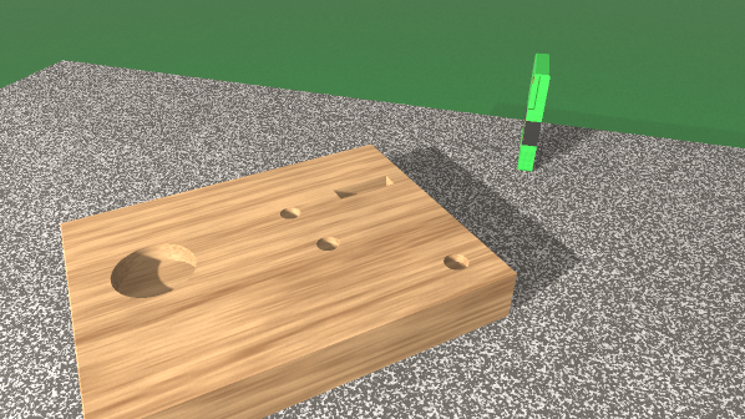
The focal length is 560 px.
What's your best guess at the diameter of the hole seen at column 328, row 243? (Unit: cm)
Around 1 cm.
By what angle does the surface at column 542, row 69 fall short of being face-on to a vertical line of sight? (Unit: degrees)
Around 1°.
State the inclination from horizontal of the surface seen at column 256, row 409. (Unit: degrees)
Around 90°.
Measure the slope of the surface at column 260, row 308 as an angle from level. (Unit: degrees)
Around 0°.
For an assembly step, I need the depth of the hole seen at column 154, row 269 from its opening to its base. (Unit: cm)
Around 1 cm.
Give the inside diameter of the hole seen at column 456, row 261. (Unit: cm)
Around 1 cm.
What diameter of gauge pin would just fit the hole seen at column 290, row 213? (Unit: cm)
Around 1 cm.
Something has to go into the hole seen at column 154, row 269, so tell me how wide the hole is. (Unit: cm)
Around 3 cm.
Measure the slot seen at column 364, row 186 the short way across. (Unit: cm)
Around 1 cm.
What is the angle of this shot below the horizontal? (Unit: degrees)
Around 34°.
